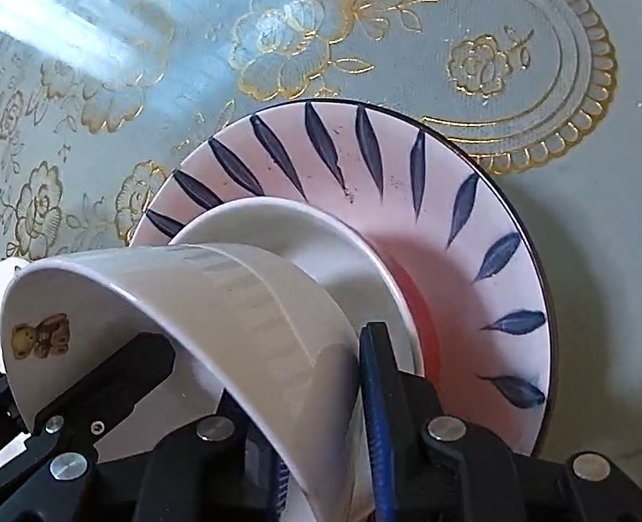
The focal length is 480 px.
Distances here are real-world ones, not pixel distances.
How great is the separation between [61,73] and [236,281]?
403mm

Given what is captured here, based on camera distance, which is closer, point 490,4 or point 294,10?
point 490,4

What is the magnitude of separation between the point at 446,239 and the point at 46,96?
1.367 feet

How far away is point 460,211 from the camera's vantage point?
0.155 metres

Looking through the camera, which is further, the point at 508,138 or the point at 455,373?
the point at 508,138

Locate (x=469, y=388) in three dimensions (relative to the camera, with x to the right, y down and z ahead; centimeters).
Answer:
(5.3, 4.7, 16.1)

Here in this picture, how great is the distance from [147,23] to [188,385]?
0.299 metres

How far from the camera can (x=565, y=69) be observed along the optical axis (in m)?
0.186

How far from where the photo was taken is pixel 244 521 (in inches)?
2.80

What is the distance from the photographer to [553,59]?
0.622 ft

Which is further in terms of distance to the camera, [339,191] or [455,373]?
[339,191]

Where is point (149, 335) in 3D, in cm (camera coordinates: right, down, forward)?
(-6.2, 2.8, 16.3)

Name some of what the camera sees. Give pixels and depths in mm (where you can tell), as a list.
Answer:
- smaller white dish (323, 242)
- bowl (199, 327): 90 mm

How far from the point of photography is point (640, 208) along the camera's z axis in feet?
0.545

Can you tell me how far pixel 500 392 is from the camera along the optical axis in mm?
145

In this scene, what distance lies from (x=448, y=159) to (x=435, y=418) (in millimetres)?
89

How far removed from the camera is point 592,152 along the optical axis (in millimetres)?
178

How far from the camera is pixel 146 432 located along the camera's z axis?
163mm
